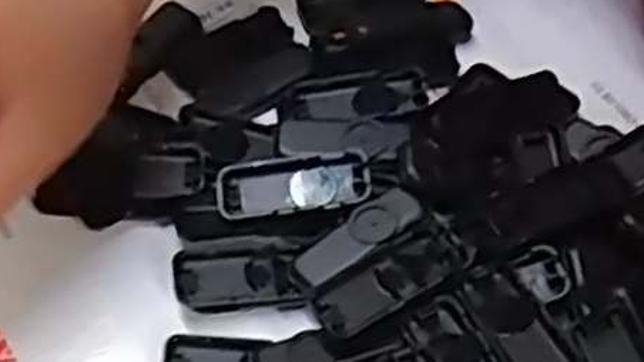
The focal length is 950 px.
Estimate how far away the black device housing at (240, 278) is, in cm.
29.0
